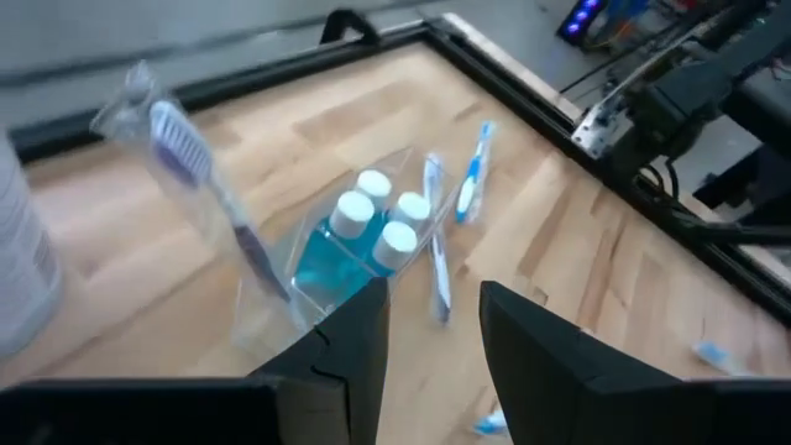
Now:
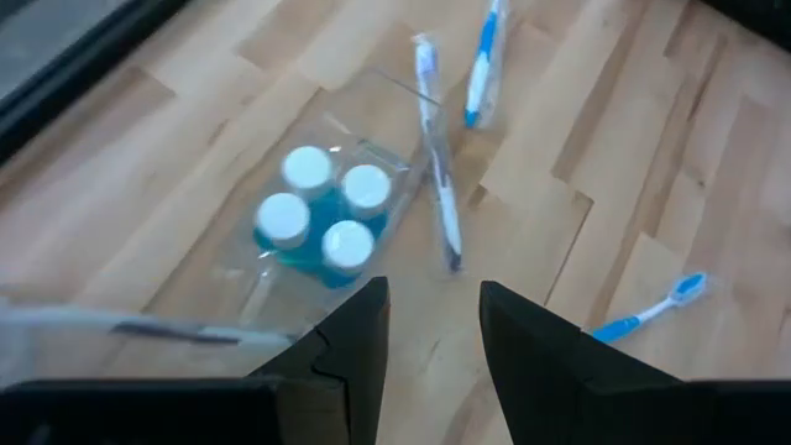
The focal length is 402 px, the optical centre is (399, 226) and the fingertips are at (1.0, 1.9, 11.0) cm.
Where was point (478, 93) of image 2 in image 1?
[467, 201]
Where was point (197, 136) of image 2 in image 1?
[253, 171]
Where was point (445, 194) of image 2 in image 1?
[440, 262]
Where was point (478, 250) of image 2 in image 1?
[463, 311]
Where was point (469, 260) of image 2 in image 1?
[455, 316]
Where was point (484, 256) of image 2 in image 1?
[467, 316]
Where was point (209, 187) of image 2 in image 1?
[254, 209]
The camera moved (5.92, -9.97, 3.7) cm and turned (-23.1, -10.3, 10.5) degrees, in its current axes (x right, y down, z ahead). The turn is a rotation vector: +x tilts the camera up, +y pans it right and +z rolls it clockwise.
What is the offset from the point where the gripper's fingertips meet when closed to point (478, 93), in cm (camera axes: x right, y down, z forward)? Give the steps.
In image 1: (467, 201)
Lens distortion: small
With the camera's turn undone = (467, 201) rotated by (23.1, 10.3, -10.5) degrees = (536, -4)
Shift in y = -4 - 93 = -97 px
Pixels from centre = -4 - 226 = -230 px
Depth = (focal length × move down - pixels from centre × move ahead) / shift = (402 × (-9.97) - (-230) × 3.7) / (-97) = (-4007.94 - (-851)) / (-97) = -3156.94 / (-97) = 32.5 cm
Right of the camera = (x - centre x) × depth / focal length = (478 - 399) × 32.5 / 402 = 6.4 cm
Down from the camera = (y - centre y) × depth / focal length = (93 - 226) × 32.5 / 402 = -10.8 cm
From the fingertips = (right, down, depth) - fingertips = (6.4, -10.8, 32.5) - (1.0, 1.9, 11.0) = (5.4, -12.7, 21.5) cm
Between the fingers? no
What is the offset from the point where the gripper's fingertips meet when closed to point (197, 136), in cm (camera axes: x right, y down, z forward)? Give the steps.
In image 1: (253, 171)
Lens distortion: small
With the camera's turn undone = (253, 171) rotated by (23.1, 10.3, -10.5) degrees = (294, 20)
Shift in y = 20 - 136 = -116 px
Pixels from centre = 20 - 226 = -206 px
Depth = (focal length × move down - pixels from centre × move ahead) / shift = (402 × (-9.97) - (-206) × 3.7) / (-116) = (-4007.94 - (-762.2)) / (-116) = -3245.74 / (-116) = 28.0 cm
Right of the camera = (x - centre x) × depth / focal length = (197 - 399) × 28.0 / 402 = -14.1 cm
Down from the camera = (y - centre y) × depth / focal length = (136 - 226) × 28.0 / 402 = -6.3 cm
From the fingertips = (right, down, depth) - fingertips = (-14.1, -6.3, 28.0) - (1.0, 1.9, 11.0) = (-15.1, -8.2, 17.0) cm
Between the fingers? no
